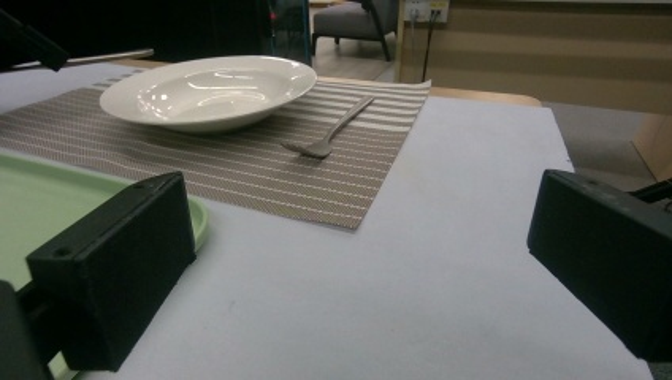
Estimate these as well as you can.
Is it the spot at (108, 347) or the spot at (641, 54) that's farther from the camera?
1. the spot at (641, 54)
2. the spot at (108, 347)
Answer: 1.
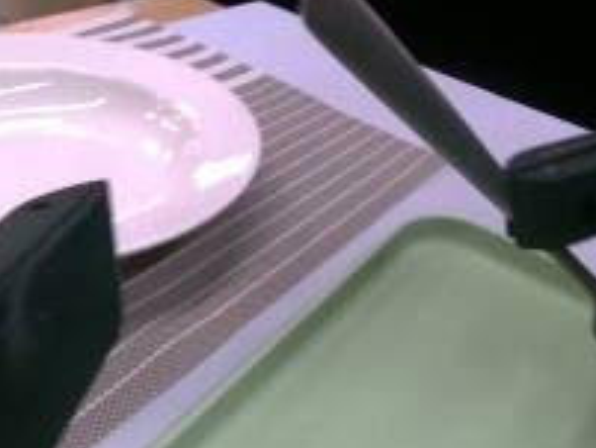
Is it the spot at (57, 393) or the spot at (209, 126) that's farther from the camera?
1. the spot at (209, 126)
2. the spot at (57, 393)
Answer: 1.
